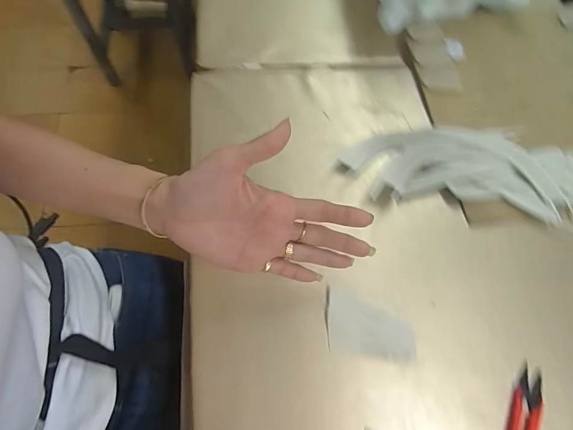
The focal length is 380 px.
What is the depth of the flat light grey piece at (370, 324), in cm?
36.5
